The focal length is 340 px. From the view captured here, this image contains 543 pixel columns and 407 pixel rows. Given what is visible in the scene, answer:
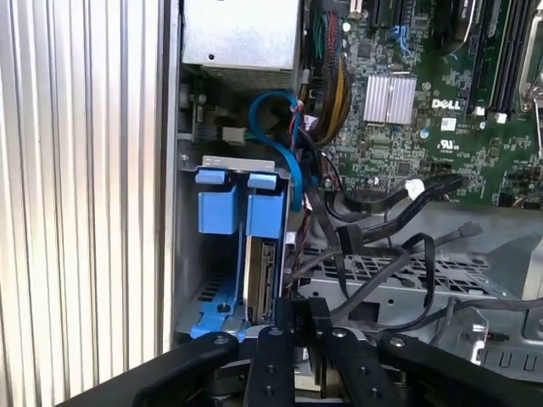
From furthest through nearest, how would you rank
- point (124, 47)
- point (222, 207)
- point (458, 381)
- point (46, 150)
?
point (46, 150), point (124, 47), point (222, 207), point (458, 381)

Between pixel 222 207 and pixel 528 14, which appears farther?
pixel 528 14

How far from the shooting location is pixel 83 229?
38.8cm

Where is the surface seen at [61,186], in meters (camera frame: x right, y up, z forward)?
(-0.242, 0.024, 0.381)

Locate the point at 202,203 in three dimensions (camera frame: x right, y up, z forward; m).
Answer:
(-0.043, 0.002, 0.206)

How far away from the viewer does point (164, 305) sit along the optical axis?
0.213 m

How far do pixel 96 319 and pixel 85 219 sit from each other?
12.5cm

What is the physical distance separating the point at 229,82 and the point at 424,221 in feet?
0.788

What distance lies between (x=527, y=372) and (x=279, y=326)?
26.6 centimetres

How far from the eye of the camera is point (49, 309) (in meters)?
0.411

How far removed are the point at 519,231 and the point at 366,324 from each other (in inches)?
7.95

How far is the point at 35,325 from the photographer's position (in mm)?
418

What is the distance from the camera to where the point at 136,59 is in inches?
13.83

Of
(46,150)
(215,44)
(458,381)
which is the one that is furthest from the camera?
(46,150)

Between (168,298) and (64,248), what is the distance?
0.847ft

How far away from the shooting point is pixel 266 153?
265mm

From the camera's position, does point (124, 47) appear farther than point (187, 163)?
Yes

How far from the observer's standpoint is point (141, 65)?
352mm

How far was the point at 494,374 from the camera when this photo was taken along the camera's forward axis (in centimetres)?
8.7

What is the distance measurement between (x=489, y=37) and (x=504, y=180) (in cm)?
13.1

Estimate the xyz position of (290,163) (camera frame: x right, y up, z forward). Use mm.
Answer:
(13, 32, 243)

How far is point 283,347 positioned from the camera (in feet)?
0.337

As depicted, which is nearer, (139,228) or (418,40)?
(418,40)
